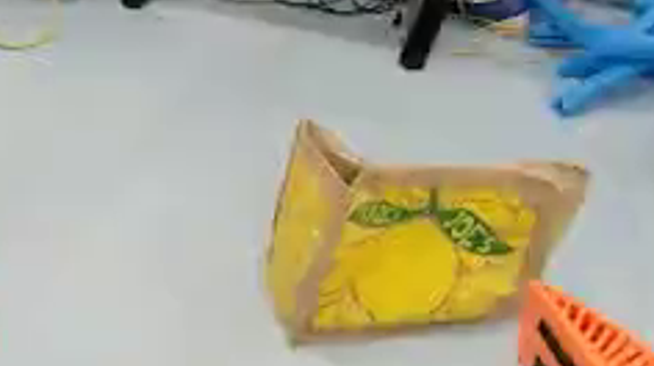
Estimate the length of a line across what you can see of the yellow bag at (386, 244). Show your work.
True size ≈ 46.1 cm
Opposite edges: (271, 226), (542, 269)
Size in the image = √((542 - 271)² + (269 - 226)²) = 274 px
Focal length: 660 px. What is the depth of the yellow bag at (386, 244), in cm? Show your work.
Distance = focal length · true size / size in the image = 660 · 46.1 / 274 = 111.0 cm
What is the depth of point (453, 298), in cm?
112.3
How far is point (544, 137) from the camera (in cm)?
154.7
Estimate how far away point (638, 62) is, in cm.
158.9
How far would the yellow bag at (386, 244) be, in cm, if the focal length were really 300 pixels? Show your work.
Distance = focal length · true size / size in the image = 300 · 46.1 / 274 = 50.5 cm
